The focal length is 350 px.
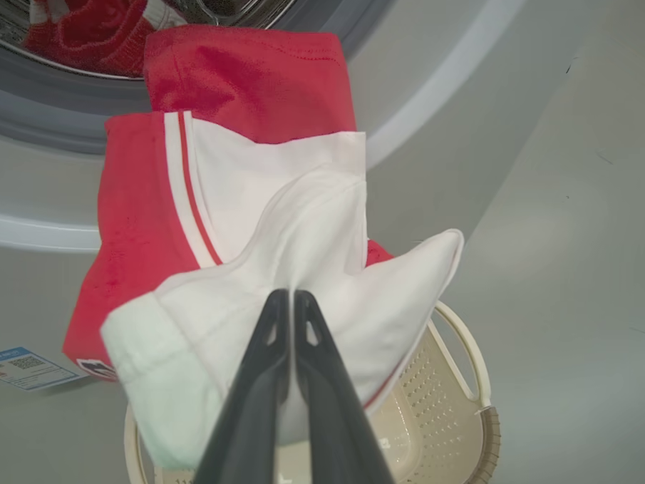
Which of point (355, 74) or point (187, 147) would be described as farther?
point (355, 74)

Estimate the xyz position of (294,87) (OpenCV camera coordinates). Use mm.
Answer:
(-13, -73, 166)

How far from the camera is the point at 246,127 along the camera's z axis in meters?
0.17

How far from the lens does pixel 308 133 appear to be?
0.566ft

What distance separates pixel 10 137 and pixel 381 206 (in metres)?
0.26

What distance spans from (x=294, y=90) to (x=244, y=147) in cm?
3.6

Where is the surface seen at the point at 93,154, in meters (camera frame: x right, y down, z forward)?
(-0.138, -0.054, 0.199)

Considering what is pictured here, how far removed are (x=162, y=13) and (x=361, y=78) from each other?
12.7 centimetres

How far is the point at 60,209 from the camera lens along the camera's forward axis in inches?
8.44

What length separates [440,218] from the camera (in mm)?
366

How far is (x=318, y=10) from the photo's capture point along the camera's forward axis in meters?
0.20

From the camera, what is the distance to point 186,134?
0.15m

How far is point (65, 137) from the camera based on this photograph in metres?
0.19

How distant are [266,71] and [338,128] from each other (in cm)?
4.3

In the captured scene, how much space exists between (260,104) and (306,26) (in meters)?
0.07

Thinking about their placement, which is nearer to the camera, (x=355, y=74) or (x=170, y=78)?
(x=170, y=78)

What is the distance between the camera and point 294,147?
17.2 cm

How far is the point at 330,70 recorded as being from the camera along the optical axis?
0.17 meters

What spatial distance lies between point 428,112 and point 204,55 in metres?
0.15

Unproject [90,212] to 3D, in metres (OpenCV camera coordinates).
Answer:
(-0.159, -0.021, 0.226)
